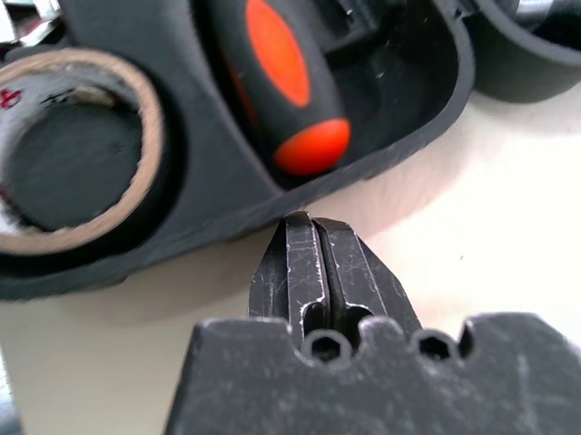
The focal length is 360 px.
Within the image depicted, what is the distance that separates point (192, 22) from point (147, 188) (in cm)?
4.7

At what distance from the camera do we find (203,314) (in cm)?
10.1

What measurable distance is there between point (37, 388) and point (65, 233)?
0.05m

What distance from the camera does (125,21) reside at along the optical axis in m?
0.09

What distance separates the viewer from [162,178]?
0.266 ft

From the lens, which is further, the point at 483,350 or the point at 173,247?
the point at 173,247

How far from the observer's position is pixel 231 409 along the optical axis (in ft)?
0.14

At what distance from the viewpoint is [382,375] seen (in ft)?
0.15

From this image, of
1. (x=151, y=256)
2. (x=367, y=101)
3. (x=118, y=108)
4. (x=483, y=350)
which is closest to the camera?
(x=483, y=350)

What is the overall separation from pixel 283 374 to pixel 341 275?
0.092 ft

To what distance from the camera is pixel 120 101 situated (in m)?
0.10

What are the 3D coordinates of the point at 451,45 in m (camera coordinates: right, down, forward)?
(0.045, -0.047, 0.097)

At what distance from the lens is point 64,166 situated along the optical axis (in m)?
0.09

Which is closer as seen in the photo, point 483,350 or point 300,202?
point 483,350

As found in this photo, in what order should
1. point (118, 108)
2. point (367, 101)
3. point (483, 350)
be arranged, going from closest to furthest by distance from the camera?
point (483, 350)
point (118, 108)
point (367, 101)

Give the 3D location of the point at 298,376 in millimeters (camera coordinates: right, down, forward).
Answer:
(2, 20, 45)

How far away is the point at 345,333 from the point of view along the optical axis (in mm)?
66

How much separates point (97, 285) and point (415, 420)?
67mm

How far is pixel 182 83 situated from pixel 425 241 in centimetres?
8.2

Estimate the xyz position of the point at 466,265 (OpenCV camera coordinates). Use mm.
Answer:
(55, 15, 109)

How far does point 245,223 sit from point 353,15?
3.01 inches

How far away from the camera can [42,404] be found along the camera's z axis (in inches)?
3.74

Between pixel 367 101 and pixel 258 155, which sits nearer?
pixel 258 155
